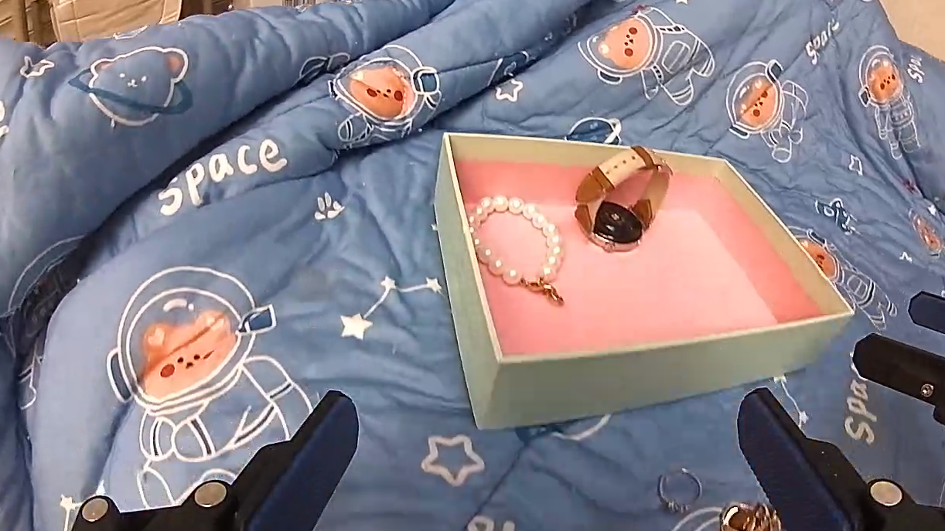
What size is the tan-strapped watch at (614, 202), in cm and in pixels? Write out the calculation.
True size ≈ 6.3 cm
Opposite edges: (591, 240), (649, 150)
Size in pixels = √((649 − 591)² + (240 − 150)²) = 107 px
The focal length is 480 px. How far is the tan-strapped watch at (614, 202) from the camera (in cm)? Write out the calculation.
Distance from the camera = focal length × true size ÷ size in pixels = 480 × 6.3 ÷ 107 = 28.3 cm
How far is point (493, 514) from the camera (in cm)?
15.3
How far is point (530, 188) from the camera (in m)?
0.286
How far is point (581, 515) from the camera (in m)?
0.160
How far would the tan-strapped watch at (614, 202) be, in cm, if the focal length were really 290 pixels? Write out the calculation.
Distance from the camera = focal length × true size ÷ size in pixels = 290 × 6.3 ÷ 107 = 17.1 cm
